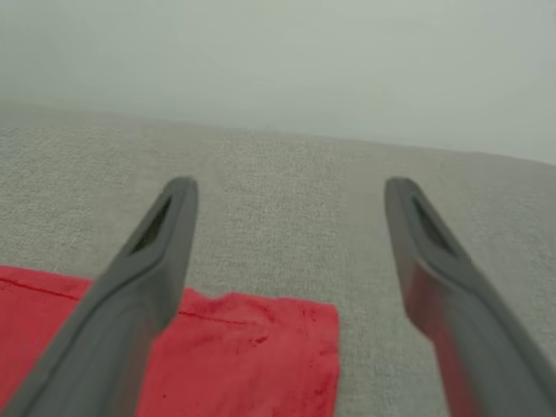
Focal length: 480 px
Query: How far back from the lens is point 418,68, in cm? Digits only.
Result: 53.3
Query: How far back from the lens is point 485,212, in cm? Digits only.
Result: 33.4
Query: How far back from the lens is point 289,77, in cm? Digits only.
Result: 55.4
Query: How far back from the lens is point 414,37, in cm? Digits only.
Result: 51.1
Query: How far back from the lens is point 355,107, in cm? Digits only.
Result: 56.9
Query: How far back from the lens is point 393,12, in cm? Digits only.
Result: 49.7
